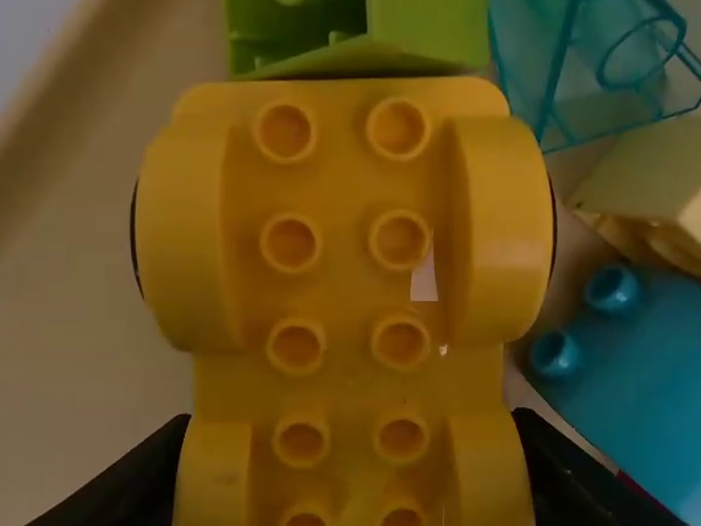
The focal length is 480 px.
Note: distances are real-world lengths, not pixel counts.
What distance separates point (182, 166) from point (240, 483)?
0.044 meters

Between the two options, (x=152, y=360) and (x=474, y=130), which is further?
(x=152, y=360)

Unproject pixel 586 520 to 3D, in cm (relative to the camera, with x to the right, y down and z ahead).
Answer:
(2.9, 3.1, 5.7)

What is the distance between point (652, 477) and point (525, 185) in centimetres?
5.5

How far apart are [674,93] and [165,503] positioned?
0.109 m

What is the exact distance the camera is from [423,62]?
0.069 metres

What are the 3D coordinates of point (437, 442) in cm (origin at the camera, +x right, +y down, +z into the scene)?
(1.3, 2.8, 7.3)

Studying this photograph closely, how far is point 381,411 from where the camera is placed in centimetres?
7.3

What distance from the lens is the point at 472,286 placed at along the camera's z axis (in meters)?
0.064

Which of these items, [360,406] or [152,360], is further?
[152,360]

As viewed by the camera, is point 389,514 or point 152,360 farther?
point 152,360

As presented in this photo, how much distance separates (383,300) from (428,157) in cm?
2.2

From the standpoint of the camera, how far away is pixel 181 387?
99 mm

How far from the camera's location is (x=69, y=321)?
96mm

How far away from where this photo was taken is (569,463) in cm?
6.9

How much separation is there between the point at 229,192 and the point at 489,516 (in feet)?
0.188

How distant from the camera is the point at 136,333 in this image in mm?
97

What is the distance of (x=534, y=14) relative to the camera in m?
0.075

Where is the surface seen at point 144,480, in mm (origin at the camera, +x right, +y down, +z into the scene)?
(-29, 30, 66)

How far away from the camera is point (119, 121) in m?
0.090
